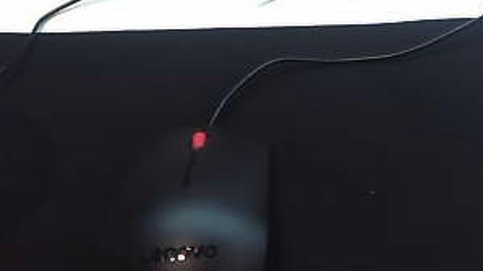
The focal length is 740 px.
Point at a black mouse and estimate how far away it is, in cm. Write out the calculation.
Pixel: (188, 223)
Opposite edges: (109, 232), (266, 232)
Span in the image = 266 − 109 = 157 px
Physical span ≈ 5.5 cm
Distance = focal length × physical span ÷ span in the image = 740 × 5.5 ÷ 157 = 25.9 cm
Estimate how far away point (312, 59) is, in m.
0.391
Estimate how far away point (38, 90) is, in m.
0.375
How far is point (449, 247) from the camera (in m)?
0.280
